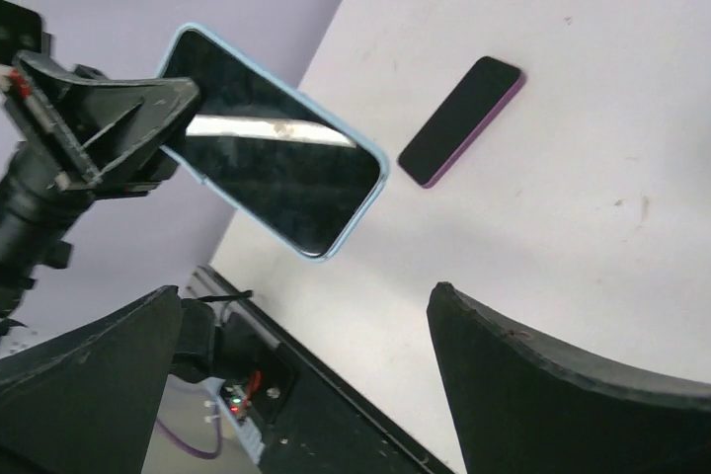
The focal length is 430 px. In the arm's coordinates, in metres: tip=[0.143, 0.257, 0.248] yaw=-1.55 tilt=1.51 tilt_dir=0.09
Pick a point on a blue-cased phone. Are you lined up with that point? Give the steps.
Blue-cased phone: pixel (268, 148)
Spot straight below the gripper: (576, 400)
Offset right in the picture ≈ -0.042 m
Offset up in the picture ≈ 0.108 m
Picture right, in the arm's axes = (cos(yaw), sin(yaw)) = (cos(-1.55), sin(-1.55)) = (0.021, -1.000)
Picture up, in the arm's axes = (-sin(yaw), cos(yaw)) = (1.000, 0.021)
Move = offset right × picture right + offset up × picture up = -0.042 × (0.021, -1.000) + 0.108 × (1.000, 0.021) = (0.107, 0.044) m
Target = tip + move = (0.143, 0.257) + (0.107, 0.044) = (0.250, 0.301) m
Distance to move = √(0.107² + 0.044²) = 0.116 m
Lined up (within 0.02 m)? 0.116 ≥ 0.02, so no
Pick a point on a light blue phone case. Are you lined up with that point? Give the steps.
Light blue phone case: pixel (360, 140)
Spot straight below the gripper: (576, 400)
Offset right in the picture ≈ 0.003 m
Offset up in the picture ≈ 0.097 m
Picture right, in the arm's axes = (cos(yaw), sin(yaw)) = (cos(-1.55), sin(-1.55)) = (0.021, -1.000)
Picture up, in the arm's axes = (-sin(yaw), cos(yaw)) = (1.000, 0.021)
Move = offset right × picture right + offset up × picture up = 0.003 × (0.021, -1.000) + 0.097 × (1.000, 0.021) = (0.097, -0.001) m
Target = tip + move = (0.143, 0.257) + (0.097, -0.001) = (0.240, 0.256) m
Distance to move = √(0.097² + (-0.001)²) = 0.097 m
Lined up (within 0.02 m)? 0.097 ≥ 0.02, so no
